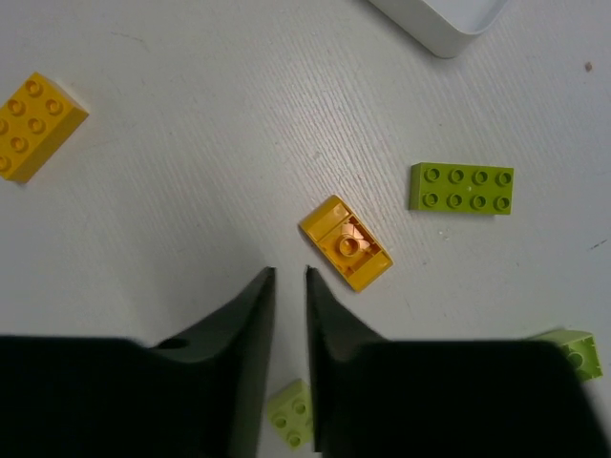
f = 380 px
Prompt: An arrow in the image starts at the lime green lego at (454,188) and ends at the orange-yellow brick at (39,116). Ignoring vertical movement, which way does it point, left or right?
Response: left

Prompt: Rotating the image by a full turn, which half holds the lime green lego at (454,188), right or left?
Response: right

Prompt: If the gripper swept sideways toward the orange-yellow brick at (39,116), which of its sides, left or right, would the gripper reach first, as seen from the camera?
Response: right

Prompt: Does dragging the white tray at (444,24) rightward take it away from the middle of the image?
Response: yes

